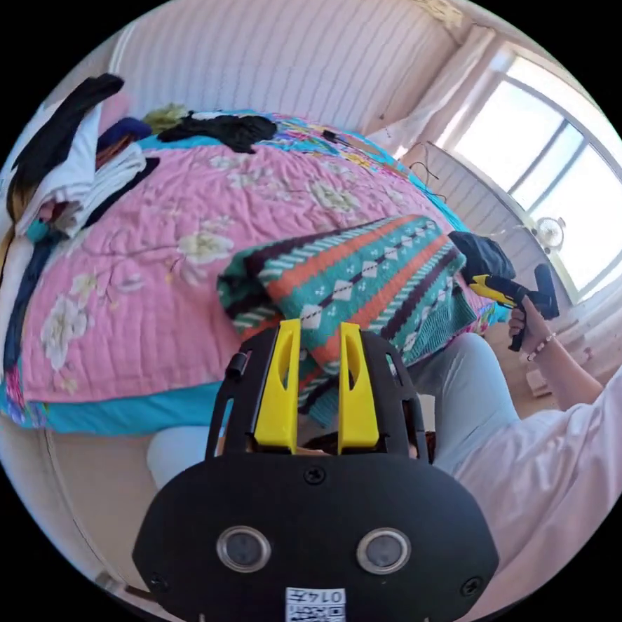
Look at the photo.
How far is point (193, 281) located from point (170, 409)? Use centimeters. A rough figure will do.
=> 18 cm
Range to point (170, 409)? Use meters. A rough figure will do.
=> 0.19 m
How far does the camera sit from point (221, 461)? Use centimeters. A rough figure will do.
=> 5 cm
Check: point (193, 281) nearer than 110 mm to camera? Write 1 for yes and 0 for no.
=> 0
